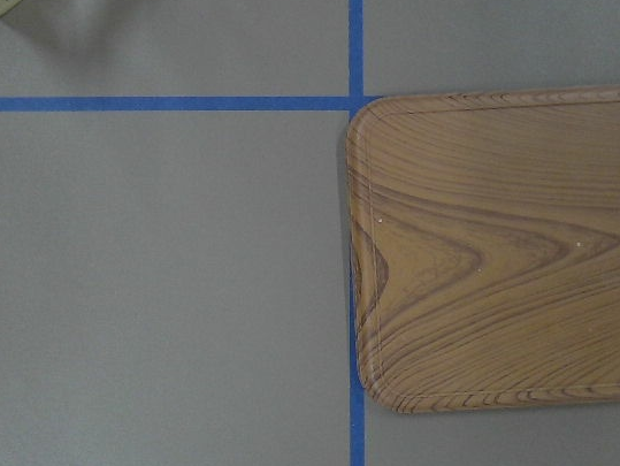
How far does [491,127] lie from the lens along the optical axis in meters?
0.357

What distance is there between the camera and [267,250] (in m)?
0.363

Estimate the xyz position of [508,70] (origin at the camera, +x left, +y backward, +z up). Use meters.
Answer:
(-0.136, -0.376, 0.111)

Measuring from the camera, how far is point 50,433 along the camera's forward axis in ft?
1.153

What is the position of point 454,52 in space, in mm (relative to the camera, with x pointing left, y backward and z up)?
(-99, -376, 124)

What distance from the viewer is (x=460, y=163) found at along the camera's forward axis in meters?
0.355

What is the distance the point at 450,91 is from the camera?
37.3 cm

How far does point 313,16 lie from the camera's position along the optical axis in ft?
1.227

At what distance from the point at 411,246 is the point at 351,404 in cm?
11.4

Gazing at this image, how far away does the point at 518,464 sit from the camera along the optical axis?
14.22 inches

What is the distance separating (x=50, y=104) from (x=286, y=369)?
0.243m

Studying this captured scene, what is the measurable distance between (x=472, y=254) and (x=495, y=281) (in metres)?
0.023

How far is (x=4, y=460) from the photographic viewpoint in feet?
1.147

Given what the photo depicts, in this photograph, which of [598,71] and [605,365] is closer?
[605,365]

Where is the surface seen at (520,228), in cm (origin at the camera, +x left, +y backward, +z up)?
(-13.7, -35.4, 0.3)

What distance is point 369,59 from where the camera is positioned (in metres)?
0.373

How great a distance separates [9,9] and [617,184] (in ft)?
1.394

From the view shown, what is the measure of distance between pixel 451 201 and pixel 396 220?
0.124 feet

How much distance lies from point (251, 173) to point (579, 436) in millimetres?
285
